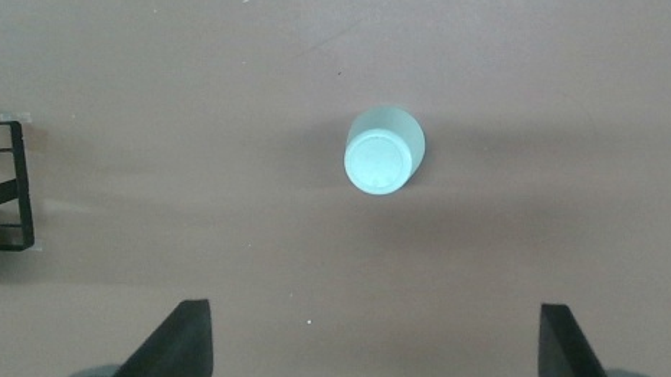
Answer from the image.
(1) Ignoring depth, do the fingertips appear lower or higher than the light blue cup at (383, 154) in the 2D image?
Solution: lower
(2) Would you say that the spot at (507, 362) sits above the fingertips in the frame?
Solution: no
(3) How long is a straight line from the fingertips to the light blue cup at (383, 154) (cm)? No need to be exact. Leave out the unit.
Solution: 30
